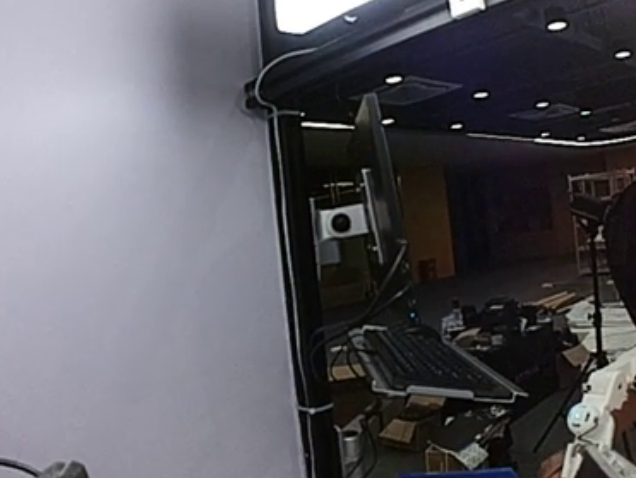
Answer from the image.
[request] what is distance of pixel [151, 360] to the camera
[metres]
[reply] Looks like 0.576 metres.
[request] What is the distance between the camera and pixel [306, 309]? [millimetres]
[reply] Maybe 677 millimetres.
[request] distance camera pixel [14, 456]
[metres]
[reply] Around 0.479 metres.
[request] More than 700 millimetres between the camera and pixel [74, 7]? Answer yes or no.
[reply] no
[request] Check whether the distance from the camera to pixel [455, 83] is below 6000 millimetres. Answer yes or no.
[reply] yes
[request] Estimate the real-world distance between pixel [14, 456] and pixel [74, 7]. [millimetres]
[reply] It comes to 445 millimetres.
